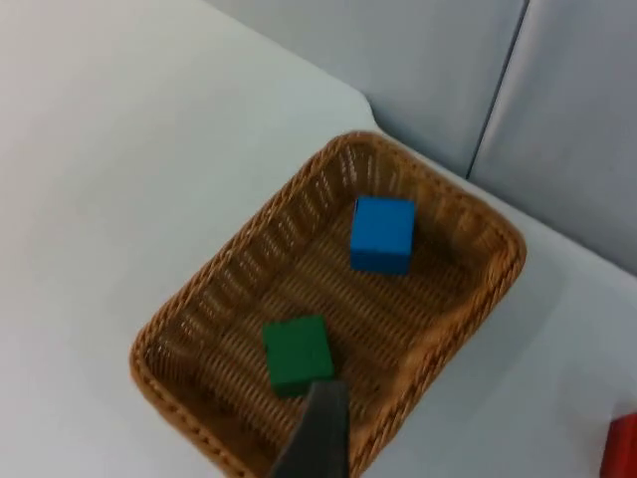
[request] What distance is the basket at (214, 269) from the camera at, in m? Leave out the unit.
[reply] 0.489
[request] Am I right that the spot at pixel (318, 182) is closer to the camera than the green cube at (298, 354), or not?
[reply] No.
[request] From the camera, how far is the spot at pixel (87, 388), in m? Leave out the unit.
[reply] 0.522
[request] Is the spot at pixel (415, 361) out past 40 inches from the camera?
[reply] No.
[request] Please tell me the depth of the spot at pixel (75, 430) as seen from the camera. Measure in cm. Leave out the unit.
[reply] 50.8
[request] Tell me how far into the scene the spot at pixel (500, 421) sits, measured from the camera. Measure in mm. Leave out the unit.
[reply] 492
